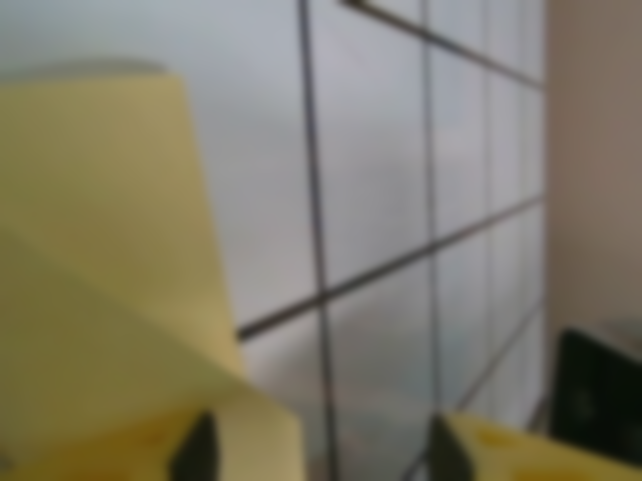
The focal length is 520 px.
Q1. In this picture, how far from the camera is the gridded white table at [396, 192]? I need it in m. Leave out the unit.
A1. 0.219

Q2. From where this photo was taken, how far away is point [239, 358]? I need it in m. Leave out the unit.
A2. 0.137

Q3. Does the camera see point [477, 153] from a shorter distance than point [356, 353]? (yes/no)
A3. no

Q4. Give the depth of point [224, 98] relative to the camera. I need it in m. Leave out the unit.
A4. 0.131

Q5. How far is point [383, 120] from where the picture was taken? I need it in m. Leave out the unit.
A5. 0.208

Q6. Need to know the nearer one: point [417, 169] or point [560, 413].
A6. point [560, 413]

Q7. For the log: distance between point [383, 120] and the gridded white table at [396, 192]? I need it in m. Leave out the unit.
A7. 0.031

